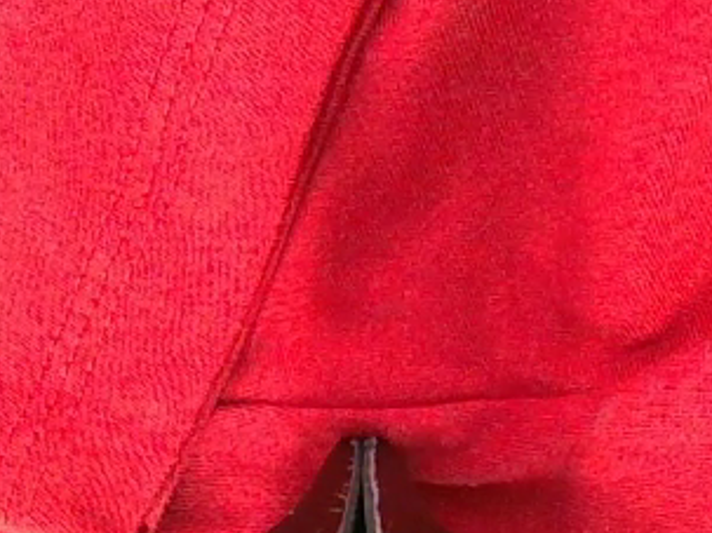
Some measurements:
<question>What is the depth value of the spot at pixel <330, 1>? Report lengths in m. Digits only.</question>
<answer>0.128</answer>
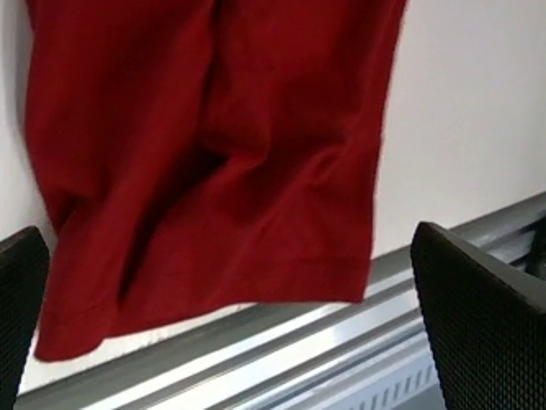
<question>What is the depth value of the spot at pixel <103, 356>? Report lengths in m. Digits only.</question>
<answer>0.306</answer>
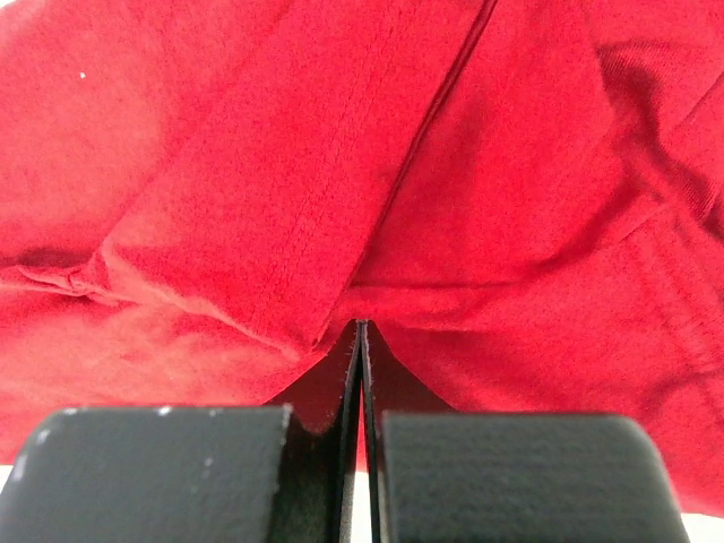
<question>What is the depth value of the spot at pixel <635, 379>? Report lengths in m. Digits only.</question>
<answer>0.134</answer>
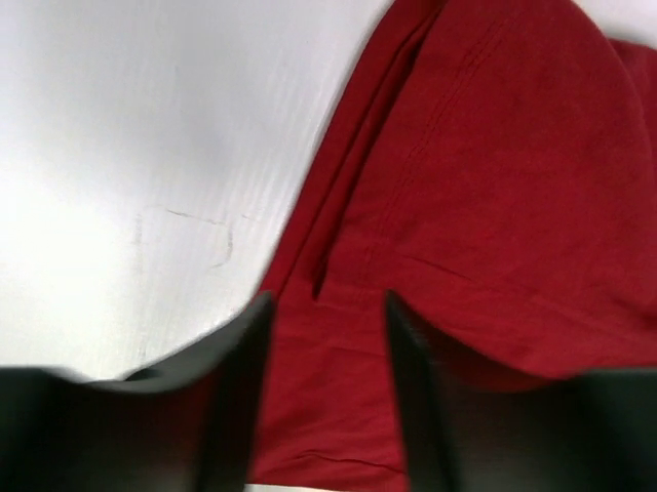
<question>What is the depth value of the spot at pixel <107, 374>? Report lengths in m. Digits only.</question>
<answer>0.224</answer>
